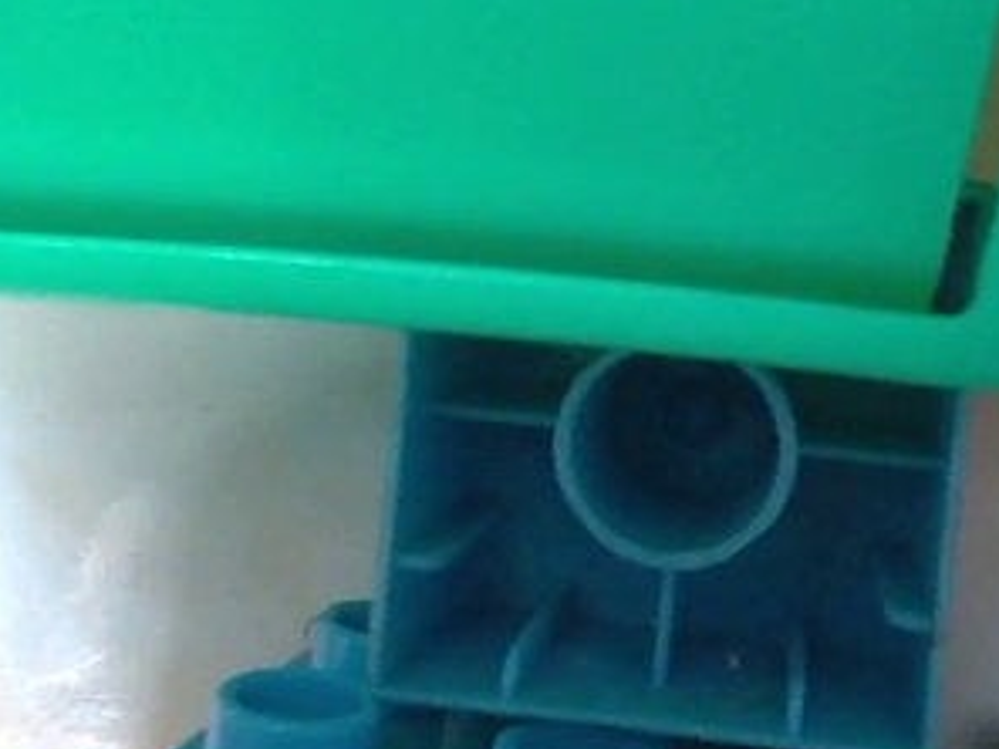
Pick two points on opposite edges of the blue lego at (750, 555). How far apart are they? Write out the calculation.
Physical size ≈ 3.1 cm
Opposite edges: (393, 516), (946, 577)
Size in the image = sqrt((946 - 393)^2 + (577 - 516)^2) = 556 px
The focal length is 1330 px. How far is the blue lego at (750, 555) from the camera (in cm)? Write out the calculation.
Distance from the camera = focal length * physical size / size in the image = 1330 * 3.1 / 556 = 7.4 cm
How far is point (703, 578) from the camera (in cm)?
8.2
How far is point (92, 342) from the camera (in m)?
0.099
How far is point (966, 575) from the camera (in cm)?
9.5
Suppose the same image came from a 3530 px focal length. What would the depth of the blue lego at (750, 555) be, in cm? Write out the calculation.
Distance from the camera = focal length * physical size / size in the image = 3530 * 3.1 / 556 = 19.7 cm
